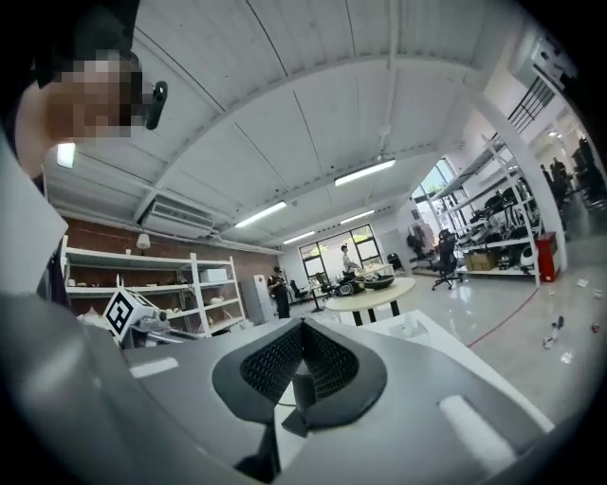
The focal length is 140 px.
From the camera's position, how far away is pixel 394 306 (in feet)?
4.09

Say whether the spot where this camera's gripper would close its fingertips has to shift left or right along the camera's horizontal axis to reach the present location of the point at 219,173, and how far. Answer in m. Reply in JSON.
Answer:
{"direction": "left", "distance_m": 1.254}

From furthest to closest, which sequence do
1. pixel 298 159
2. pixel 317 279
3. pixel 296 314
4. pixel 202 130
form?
pixel 317 279
pixel 296 314
pixel 298 159
pixel 202 130

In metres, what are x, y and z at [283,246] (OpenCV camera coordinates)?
(-0.793, -0.001, 5.391)

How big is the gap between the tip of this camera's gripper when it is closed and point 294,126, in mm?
2084

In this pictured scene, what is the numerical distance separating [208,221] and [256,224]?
4.610ft

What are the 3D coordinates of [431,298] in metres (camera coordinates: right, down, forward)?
(2.279, 0.935, 1.987)

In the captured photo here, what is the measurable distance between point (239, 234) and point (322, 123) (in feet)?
11.64

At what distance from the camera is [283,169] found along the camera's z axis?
7.167ft

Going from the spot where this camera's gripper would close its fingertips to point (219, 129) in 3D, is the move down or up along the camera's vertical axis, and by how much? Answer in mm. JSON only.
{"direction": "up", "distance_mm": 1267}

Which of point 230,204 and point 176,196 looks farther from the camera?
point 230,204

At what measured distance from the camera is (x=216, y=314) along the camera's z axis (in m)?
2.79

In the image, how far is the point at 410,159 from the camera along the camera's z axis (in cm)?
252.5

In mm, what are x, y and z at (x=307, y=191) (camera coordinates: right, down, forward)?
(75, -1094, 2733)

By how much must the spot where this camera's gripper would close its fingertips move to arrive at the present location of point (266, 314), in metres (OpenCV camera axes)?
(-1.036, 1.824, 3.552)

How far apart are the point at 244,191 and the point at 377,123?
246.2 centimetres

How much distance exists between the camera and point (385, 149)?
7.106 ft

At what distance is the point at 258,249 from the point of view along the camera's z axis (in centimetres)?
476.4

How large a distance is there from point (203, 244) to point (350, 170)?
3.76 m

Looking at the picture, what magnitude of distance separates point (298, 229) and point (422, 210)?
15.183ft

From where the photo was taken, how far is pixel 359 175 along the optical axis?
7.477 ft

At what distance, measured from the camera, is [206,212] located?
2548 mm

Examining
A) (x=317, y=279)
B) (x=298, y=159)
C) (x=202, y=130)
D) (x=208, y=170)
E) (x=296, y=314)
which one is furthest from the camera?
(x=317, y=279)

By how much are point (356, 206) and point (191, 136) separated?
420.1 centimetres

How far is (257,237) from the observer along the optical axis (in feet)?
15.47

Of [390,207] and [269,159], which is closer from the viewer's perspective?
[269,159]
